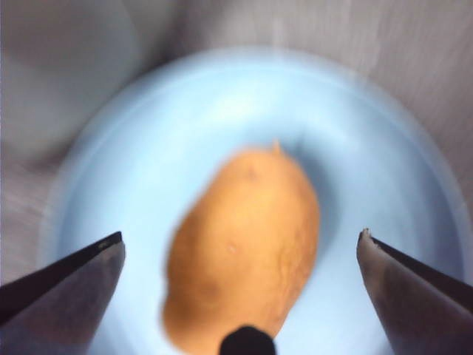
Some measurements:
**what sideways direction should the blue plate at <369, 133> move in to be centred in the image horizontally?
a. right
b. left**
b

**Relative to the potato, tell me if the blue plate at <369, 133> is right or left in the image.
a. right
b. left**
a

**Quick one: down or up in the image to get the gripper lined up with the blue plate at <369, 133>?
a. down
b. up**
b

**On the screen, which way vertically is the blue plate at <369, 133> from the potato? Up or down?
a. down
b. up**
b

